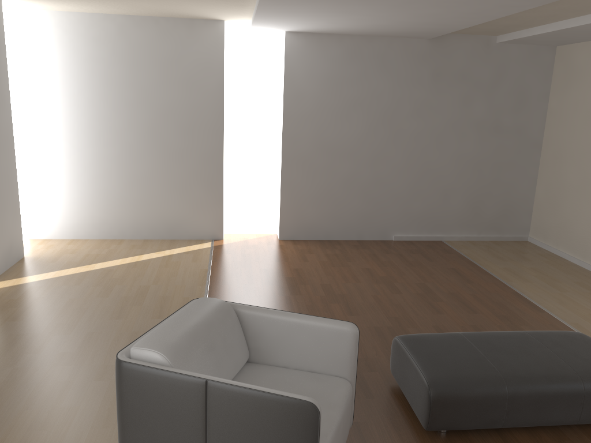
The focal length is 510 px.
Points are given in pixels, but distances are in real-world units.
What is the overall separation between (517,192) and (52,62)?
5908mm

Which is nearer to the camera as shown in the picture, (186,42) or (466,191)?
(186,42)

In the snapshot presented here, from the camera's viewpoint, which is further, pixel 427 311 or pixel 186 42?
pixel 186 42

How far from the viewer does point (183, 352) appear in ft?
7.20

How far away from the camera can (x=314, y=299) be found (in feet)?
15.1

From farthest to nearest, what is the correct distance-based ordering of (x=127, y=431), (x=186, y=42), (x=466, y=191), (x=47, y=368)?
1. (x=466, y=191)
2. (x=186, y=42)
3. (x=47, y=368)
4. (x=127, y=431)

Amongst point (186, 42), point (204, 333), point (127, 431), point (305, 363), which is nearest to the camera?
point (127, 431)

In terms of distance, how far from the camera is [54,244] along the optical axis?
5.94 meters

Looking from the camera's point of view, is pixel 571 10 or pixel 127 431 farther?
pixel 571 10

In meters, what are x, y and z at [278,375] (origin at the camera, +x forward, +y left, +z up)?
(2.59, 0.09, -0.78)

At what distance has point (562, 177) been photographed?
6247mm

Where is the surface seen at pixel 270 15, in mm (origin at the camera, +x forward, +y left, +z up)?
(4888, 234, 1965)

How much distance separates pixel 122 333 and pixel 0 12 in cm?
338

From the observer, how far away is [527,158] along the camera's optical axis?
6.67 metres

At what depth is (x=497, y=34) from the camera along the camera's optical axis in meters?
6.16

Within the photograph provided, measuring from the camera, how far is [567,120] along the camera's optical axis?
20.2ft

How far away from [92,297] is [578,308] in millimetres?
4331

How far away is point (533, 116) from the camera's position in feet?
21.5

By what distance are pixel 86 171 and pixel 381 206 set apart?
3.62 meters

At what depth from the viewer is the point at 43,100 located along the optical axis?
579 centimetres

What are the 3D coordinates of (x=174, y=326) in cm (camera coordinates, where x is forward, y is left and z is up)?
(233, 55, -48)

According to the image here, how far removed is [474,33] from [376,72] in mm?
1261

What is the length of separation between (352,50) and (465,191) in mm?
2319
